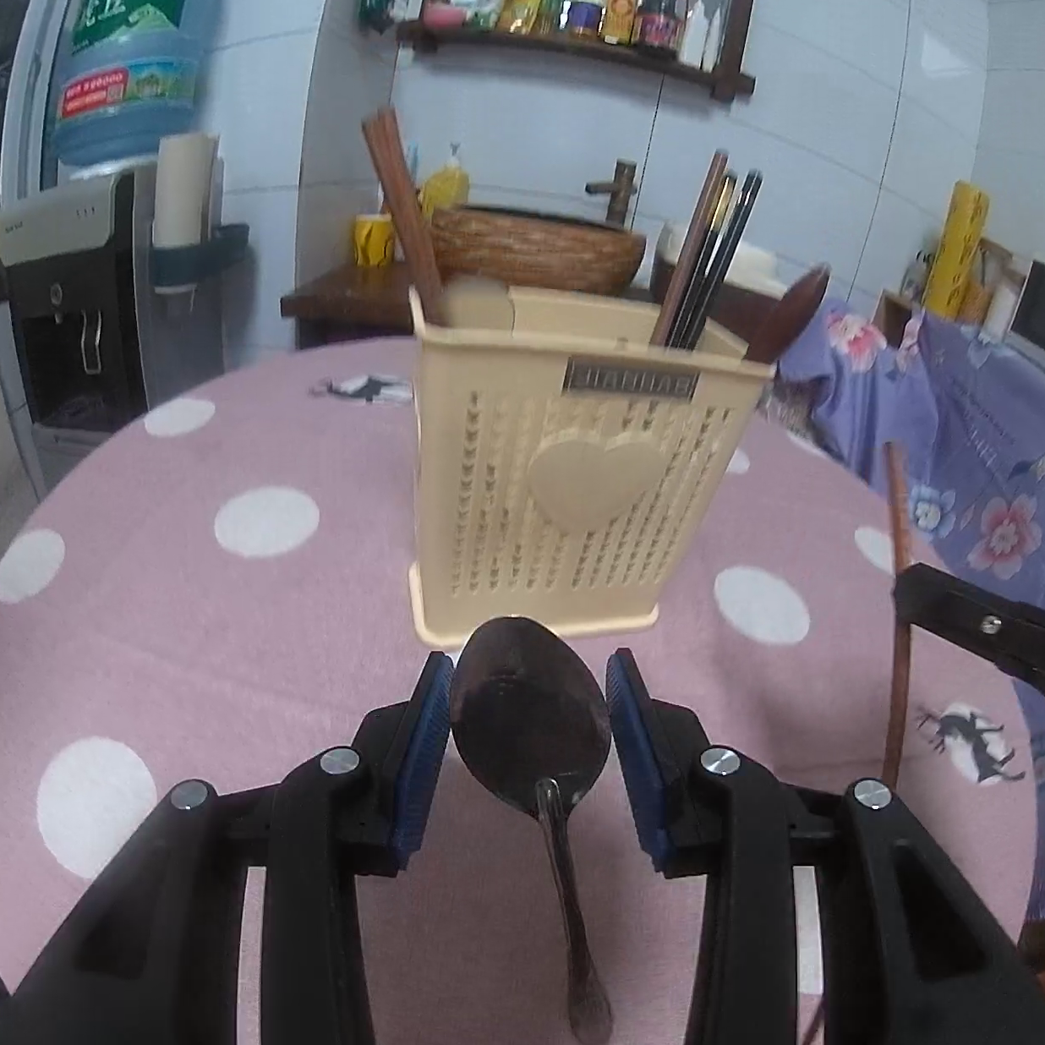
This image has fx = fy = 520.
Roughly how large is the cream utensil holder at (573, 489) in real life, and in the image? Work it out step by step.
Physical span: about 16.8 cm
Edges: (590, 633), (591, 295)
Span in pixels = sqrt((591 - 590)^2 + (633 - 295)^2) = 338 px
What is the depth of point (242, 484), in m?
0.319
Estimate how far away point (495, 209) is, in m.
0.904
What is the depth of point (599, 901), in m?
0.160
